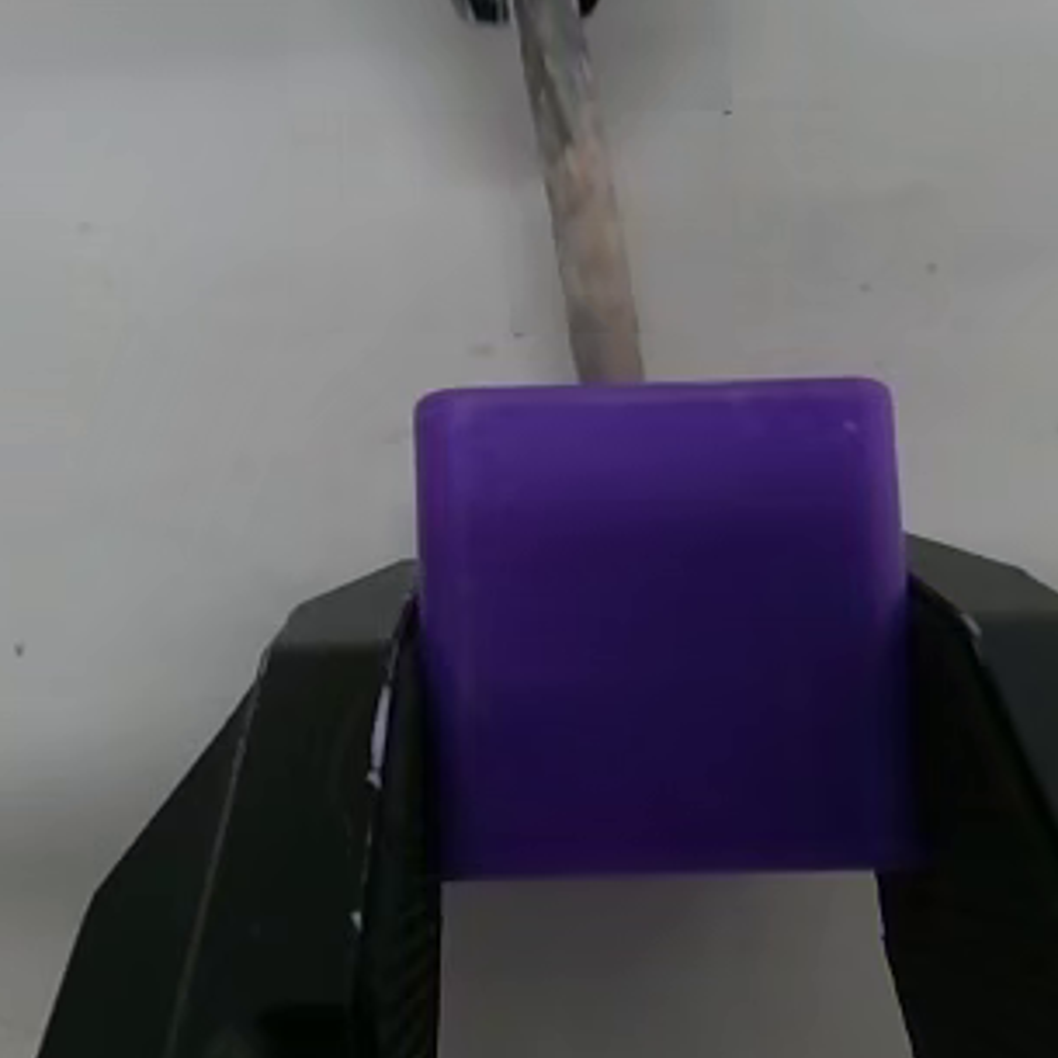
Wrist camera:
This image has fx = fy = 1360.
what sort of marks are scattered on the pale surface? small dark specks
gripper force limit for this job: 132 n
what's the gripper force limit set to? it's set to 132 n.
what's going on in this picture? a black gripper is holding a purple block above a whitish surface, with a worn, greyish-brown stick-like thing behind it.
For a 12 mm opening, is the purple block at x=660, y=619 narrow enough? No.
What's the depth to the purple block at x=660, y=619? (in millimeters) 79 mm.
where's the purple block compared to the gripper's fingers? it's between the two black fingers.
